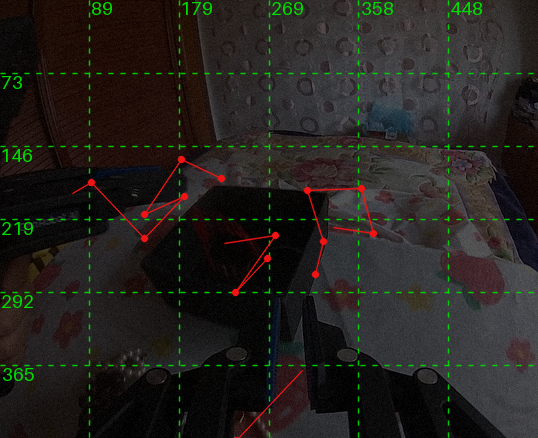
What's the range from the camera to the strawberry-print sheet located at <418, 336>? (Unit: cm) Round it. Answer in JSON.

{"value_cm": 16}

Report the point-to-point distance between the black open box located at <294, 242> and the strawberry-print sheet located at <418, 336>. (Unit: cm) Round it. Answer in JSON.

{"value_cm": 15}

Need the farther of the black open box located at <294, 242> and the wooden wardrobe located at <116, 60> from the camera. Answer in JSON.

{"value": "wooden wardrobe"}

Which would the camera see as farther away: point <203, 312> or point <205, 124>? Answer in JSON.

{"value": "point <205, 124>"}

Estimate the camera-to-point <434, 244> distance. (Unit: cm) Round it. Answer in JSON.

{"value_cm": 53}

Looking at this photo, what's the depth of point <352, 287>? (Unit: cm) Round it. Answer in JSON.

{"value_cm": 21}

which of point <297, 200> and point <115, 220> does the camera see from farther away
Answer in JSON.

{"value": "point <115, 220>"}

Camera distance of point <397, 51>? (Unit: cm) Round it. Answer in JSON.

{"value_cm": 140}

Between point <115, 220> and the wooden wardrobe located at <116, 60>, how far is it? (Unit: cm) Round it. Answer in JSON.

{"value_cm": 85}

